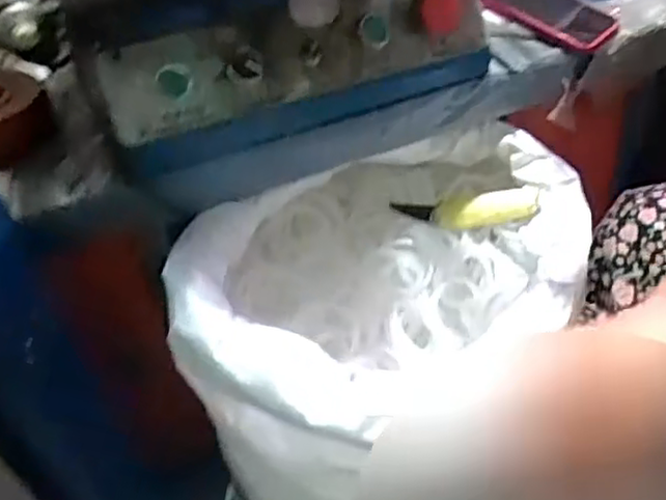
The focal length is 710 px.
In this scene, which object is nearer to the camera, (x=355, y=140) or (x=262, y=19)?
(x=262, y=19)

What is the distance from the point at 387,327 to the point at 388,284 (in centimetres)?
4.3

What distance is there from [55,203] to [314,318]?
0.782ft

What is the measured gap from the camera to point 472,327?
26.99 inches

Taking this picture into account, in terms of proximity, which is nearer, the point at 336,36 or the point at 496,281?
the point at 336,36

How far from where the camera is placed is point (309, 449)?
55.3 centimetres

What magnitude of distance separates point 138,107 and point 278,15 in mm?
138

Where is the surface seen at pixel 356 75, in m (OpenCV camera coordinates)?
(0.022, -0.163, 0.649)

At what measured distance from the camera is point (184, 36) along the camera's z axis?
2.002 feet

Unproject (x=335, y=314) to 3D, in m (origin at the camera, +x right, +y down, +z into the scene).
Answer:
(0.004, 0.058, 0.662)

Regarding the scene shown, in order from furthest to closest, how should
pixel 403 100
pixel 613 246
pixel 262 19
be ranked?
1. pixel 403 100
2. pixel 262 19
3. pixel 613 246

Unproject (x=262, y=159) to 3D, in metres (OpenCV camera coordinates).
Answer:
(-0.062, -0.083, 0.652)

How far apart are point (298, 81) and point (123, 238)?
202mm

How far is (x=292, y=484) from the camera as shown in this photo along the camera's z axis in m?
0.611

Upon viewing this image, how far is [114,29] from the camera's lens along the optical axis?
0.607 meters

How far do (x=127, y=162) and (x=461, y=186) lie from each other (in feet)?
1.206

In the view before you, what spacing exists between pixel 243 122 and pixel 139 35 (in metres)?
0.113

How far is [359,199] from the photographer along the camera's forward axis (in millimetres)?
802

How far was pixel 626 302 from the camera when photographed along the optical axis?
52.0cm

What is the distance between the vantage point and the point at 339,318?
2.174 ft

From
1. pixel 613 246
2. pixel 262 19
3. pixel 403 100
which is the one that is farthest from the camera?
pixel 403 100

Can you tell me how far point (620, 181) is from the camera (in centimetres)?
95.4

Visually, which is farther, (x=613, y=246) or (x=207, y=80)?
(x=207, y=80)
